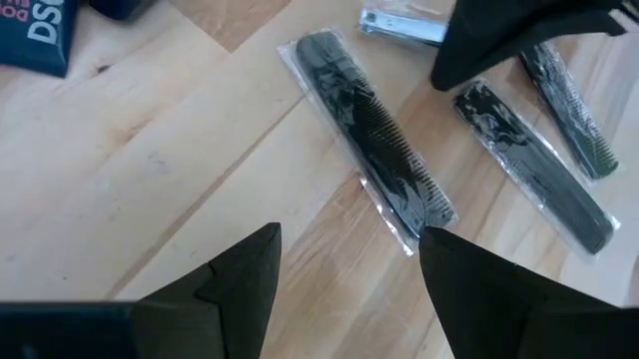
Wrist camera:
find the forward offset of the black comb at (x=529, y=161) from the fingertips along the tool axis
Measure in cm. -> 9.5 cm
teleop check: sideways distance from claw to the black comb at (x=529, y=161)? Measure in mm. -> right: 119 mm
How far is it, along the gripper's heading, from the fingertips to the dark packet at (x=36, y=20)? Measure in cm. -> 5.8 cm
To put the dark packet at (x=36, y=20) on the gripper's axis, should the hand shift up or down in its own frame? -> up
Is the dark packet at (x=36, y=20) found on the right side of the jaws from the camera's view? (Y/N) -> N
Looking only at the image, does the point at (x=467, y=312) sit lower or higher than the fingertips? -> lower
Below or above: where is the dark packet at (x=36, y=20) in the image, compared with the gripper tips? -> above
